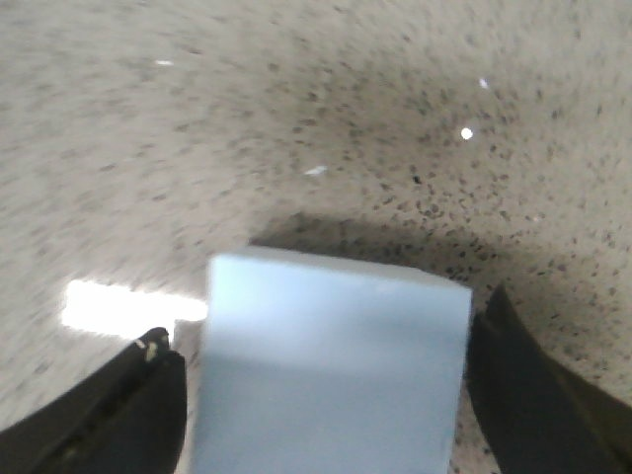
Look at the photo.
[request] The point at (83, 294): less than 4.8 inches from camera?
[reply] no
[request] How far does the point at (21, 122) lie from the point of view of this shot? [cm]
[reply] Roughly 16.5 centimeters.
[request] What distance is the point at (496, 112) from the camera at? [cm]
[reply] Close to 16.9 centimeters.
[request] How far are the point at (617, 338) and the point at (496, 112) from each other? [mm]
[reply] My estimate is 89 millimeters.
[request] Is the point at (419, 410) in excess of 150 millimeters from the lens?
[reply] no
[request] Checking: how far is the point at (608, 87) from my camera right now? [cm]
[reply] Somewhere near 17.0 centimeters.
